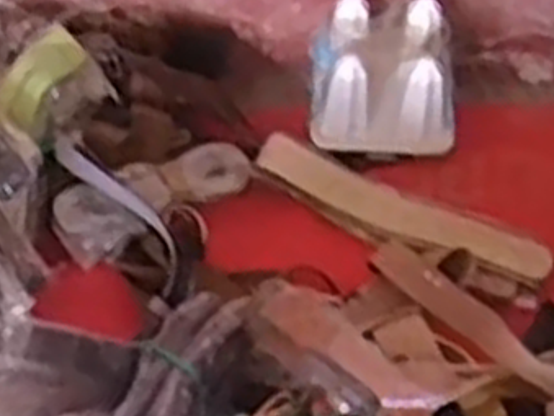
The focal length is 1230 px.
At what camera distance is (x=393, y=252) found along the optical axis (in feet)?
3.168

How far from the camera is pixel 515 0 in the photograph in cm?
110.5

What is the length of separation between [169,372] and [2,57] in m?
0.403

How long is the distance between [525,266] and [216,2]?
36.3cm

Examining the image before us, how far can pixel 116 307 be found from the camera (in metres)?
0.990

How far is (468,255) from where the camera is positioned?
1.003m

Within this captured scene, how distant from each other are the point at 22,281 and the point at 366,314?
264 mm

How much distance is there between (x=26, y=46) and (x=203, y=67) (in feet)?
0.624

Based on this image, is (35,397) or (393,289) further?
(393,289)

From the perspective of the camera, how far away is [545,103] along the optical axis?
118.5 cm

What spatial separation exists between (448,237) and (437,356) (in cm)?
17.4

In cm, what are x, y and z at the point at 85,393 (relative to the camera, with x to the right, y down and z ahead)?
(-11.8, 11.4, 76.1)

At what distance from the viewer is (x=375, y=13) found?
3.569 ft

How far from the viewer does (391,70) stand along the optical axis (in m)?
1.077

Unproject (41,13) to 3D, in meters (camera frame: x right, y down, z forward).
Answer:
(-0.222, -0.183, 1.139)

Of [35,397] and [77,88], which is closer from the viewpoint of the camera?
[35,397]

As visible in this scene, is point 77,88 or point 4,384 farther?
point 77,88

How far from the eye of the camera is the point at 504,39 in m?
1.143

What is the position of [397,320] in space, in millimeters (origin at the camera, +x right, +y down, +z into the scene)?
(88, 82, 913)

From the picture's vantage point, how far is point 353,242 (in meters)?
1.051
